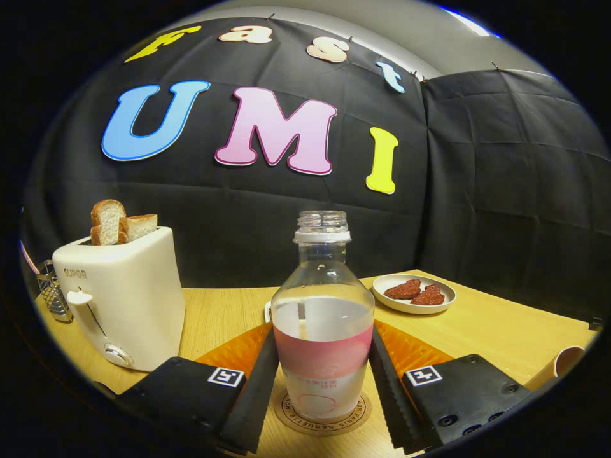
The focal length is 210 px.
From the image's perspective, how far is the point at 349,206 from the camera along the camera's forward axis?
2.087 feet

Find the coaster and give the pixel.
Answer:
(324, 427)

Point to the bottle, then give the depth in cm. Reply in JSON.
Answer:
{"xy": [322, 318], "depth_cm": 9.6}

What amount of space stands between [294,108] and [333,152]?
198 mm

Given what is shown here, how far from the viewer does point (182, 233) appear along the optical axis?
1.374 ft

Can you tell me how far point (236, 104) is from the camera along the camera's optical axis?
432mm

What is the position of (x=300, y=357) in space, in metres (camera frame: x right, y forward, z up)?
(-0.005, 0.096, -0.082)

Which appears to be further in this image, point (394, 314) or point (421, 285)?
point (421, 285)

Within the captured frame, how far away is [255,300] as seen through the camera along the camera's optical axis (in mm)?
345

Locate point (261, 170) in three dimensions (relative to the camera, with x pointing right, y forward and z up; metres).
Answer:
(-0.110, 0.493, 0.165)

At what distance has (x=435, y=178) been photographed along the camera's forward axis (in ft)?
2.778

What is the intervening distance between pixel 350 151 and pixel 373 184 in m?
0.161

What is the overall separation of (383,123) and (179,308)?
89.1 cm

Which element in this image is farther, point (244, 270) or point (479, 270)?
point (479, 270)

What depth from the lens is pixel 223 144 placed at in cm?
43.9

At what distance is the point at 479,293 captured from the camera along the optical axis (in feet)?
1.258

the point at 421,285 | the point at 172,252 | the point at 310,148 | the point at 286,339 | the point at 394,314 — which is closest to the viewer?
the point at 286,339

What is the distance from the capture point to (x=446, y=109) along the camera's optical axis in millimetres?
772

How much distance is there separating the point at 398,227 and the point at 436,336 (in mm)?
595
